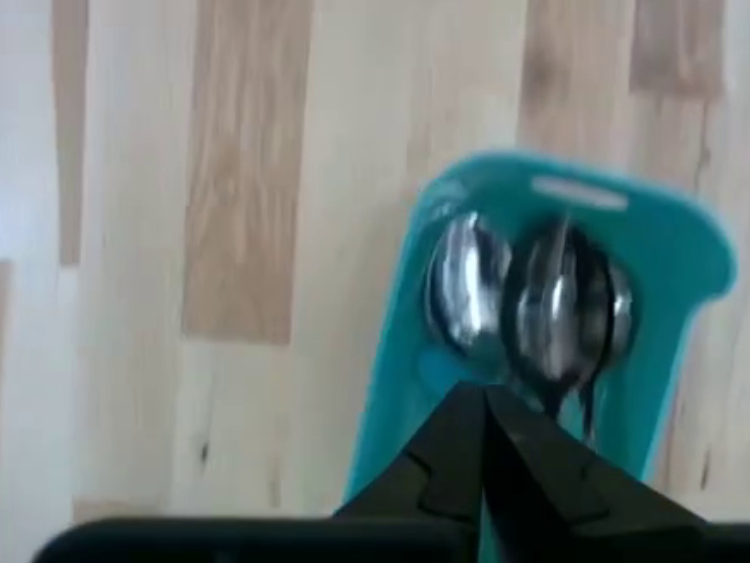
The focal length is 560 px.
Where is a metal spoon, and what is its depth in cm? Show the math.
Position in the image: (467, 273)
Edges: (463, 356), (470, 214)
Size in the image = √((470 - 463)² + (356 - 214)²) = 142 px
True size ≈ 5.3 cm
Depth = focal length × true size / size in the image = 560 × 5.3 / 142 = 20.9 cm
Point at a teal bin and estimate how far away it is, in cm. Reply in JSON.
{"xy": [649, 225], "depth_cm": 18.4}
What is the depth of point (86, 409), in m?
0.237
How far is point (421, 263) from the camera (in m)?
0.204
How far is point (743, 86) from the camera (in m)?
0.227
